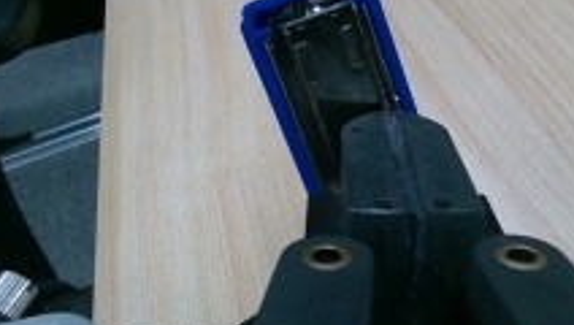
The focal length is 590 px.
Query: Depth to point 502,155, please. I need it in cm. Just the number.
Result: 21.9
Query: Compute the depth of point 169,44 in camera coordinates. I need it in cm. Just the number.
Result: 33.6
Query: How far off is point 201,312 from whoever took this picture in cm? Just the number.
Result: 21.1
Query: Distance from point 66,79 to point 169,44 in cm? Just the number.
Result: 136.1
